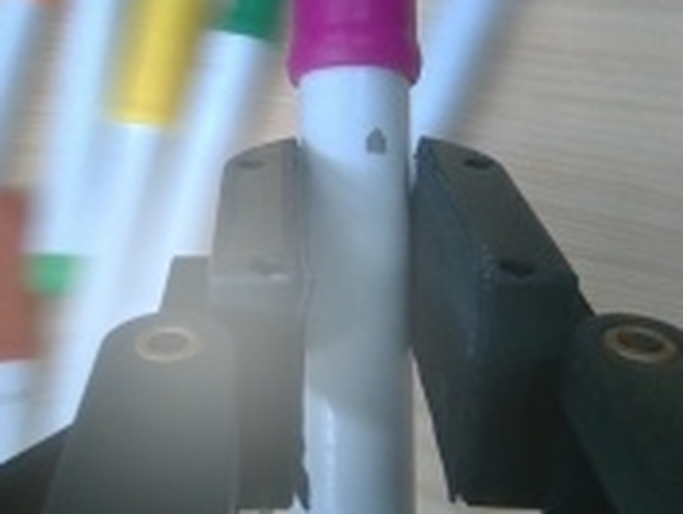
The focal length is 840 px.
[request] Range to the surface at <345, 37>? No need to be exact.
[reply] Around 100 millimetres.
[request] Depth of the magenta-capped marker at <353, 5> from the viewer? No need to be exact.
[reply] 101 millimetres from the camera.
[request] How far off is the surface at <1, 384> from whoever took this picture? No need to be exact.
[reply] It's 205 millimetres away.
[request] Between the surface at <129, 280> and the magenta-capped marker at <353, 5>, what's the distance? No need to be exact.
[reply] Straight line: 121 millimetres.
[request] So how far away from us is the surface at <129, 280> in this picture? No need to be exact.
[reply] Looks like 204 millimetres.
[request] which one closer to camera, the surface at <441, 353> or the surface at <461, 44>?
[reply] The surface at <441, 353> sits closer.
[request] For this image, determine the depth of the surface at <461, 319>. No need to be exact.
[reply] 82 millimetres from the camera.
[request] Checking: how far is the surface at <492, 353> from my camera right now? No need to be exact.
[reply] Depth: 78 millimetres.
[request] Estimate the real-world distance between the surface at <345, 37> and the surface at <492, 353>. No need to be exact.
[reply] Approximately 44 millimetres.
